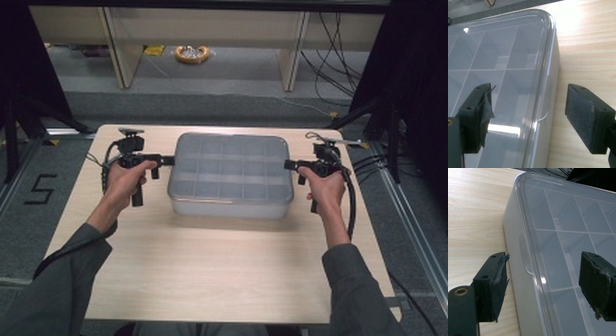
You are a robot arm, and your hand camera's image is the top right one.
> I'm trying to figure out how much farther back the surface at (452, 75) is than the surface at (587, 131). Any idea?
It's 14.3 cm deeper.
> Tell me how far into the scene the surface at (472, 74) sits, measured from the camera.
Estimated at 21.6 cm.
> Determine whether the box @ (453, 70) or the surface at (573, 26) is closer to the camera.
The box @ (453, 70), I think.
> How far do you reckon the box @ (453, 70) is from the table @ (612, 45)?
Around 24.6 cm.
> Which is closest to the camera between the table @ (612, 45) and the surface at (494, 10)?
The table @ (612, 45) sits closer.
> the camera and the surface at (468, 26) less than 30 cm apart?
yes
